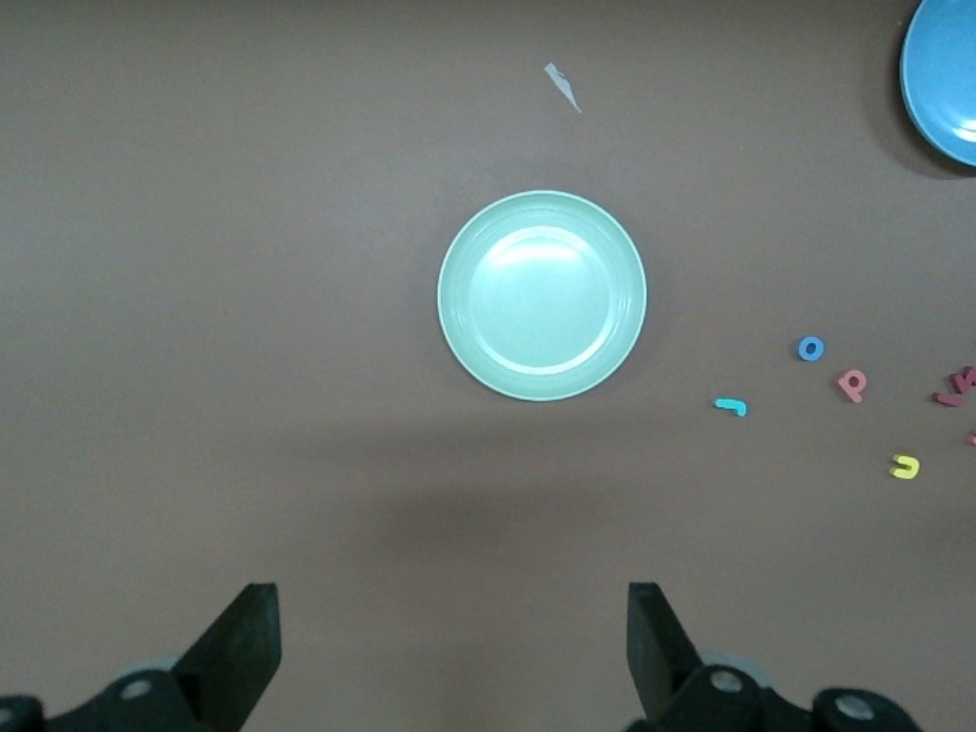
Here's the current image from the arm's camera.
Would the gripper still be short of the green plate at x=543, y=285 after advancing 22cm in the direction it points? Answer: Yes
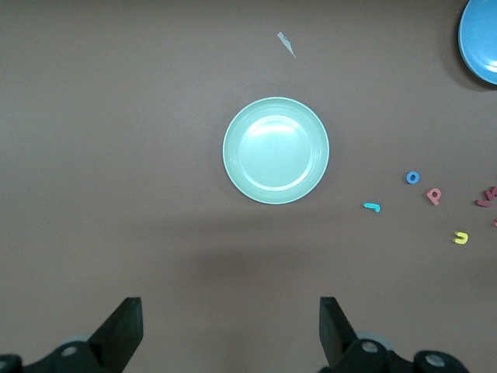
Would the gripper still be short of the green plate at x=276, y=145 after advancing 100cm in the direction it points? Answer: No
